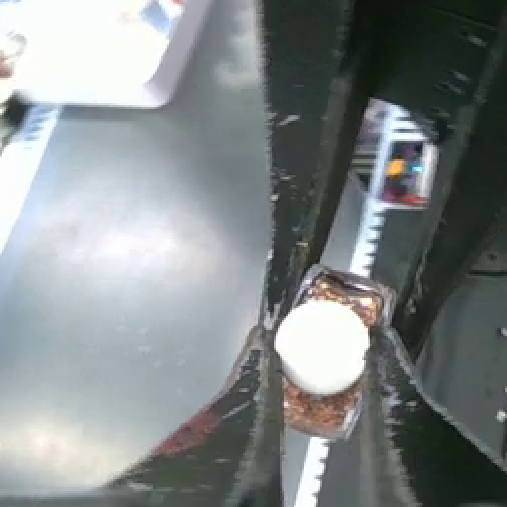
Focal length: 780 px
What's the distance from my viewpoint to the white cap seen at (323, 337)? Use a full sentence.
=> In camera coordinates, the white cap seen at (323, 337) has a depth of 5.2 in.
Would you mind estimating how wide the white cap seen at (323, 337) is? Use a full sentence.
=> A grasp on the white cap seen at (323, 337) requires a jaw opening of about 0.6 in.
